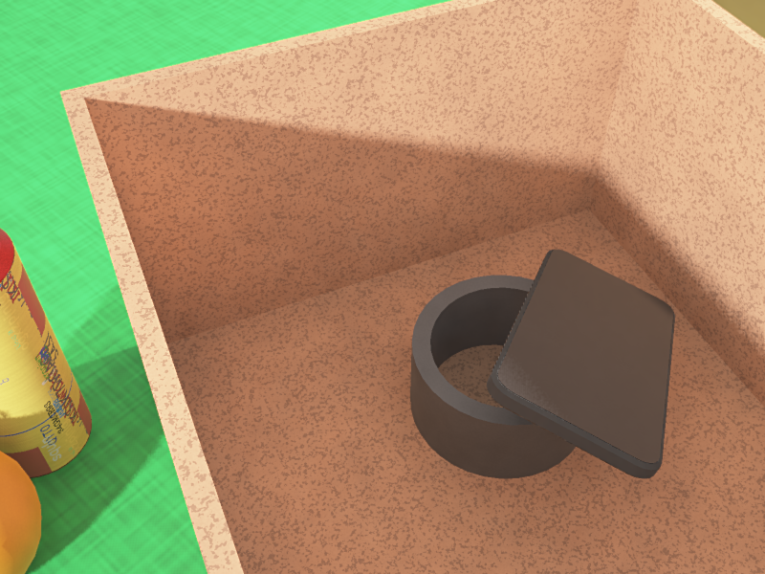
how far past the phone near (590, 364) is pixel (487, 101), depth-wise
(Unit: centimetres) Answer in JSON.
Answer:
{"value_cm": 7.9}
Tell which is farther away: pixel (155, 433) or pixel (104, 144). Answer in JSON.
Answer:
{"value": "pixel (155, 433)"}
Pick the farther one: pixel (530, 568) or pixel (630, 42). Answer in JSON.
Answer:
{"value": "pixel (630, 42)"}
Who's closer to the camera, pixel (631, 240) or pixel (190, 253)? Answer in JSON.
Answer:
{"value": "pixel (190, 253)"}
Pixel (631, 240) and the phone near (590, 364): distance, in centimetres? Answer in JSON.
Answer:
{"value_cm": 17.0}
